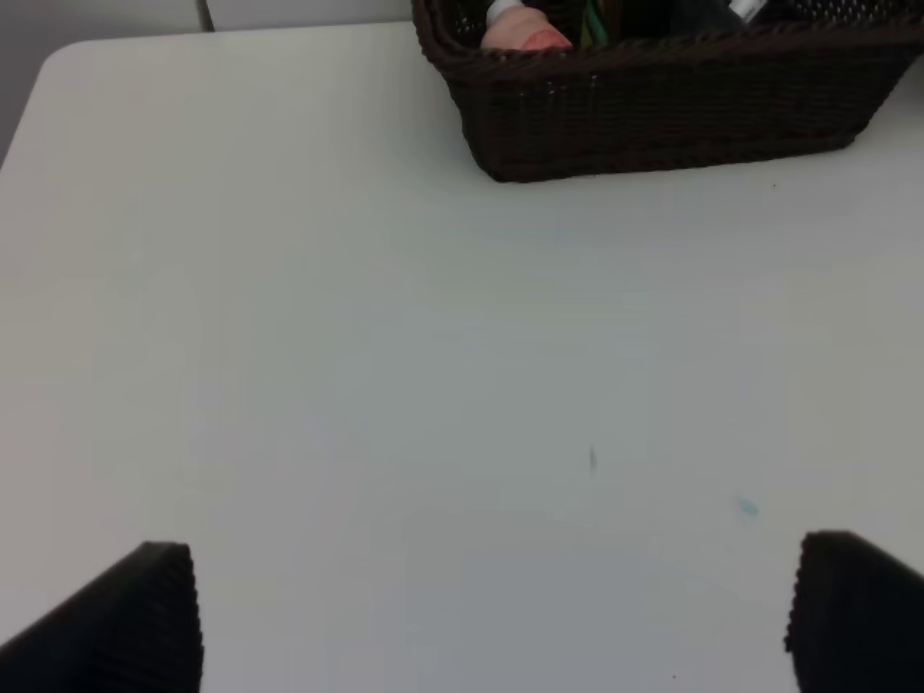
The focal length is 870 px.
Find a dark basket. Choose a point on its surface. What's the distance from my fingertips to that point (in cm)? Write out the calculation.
Where the fingertips would meet: pixel (494, 564), depth ≈ 12.4 cm
Dark basket: pixel (663, 100), depth ≈ 46.0 cm
Ahead = object depth − fingertip depth = 46.0 − 12.4 = 33.6 cm
Right of the fingertips ≈ 9.8 cm
Down from the fingertips ≈ -16.1 cm
Distance = √(ahead² + right² + down²) = √(33.6² + 9.8² + (-16.1)²) = 38.5 cm
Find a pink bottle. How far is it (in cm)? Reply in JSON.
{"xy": [524, 31], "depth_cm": 48.7}
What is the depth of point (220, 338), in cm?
45.1
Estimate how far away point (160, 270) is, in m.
0.48
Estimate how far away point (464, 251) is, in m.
0.49
